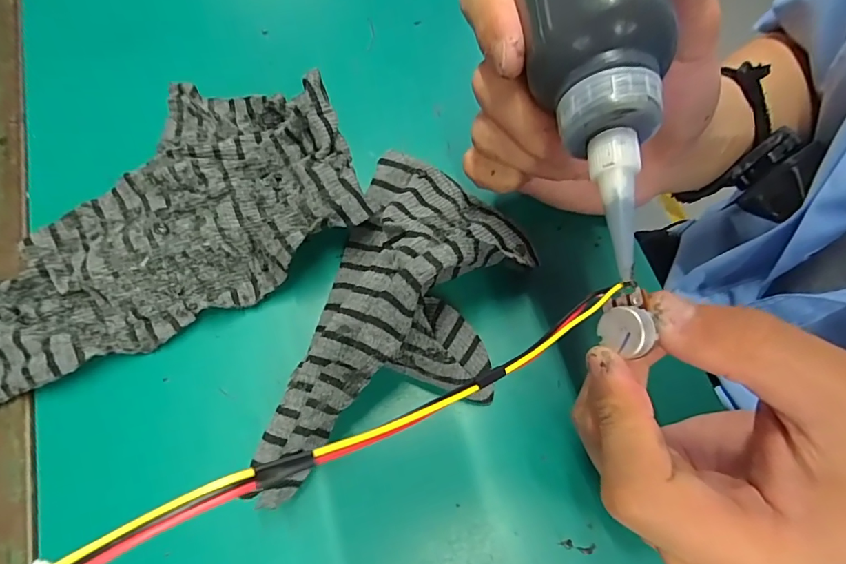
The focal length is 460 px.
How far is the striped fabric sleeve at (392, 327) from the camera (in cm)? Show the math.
Edge pixels: (395, 152), (263, 466)
Physical size ≈ 14.5 cm
Size in pixels = sqrt((395 - 263)^2 + (466 - 152)^2) = 341 px
Depth = focal length * physical size / size in pixels = 460 * 14.5 / 341 = 19.6 cm
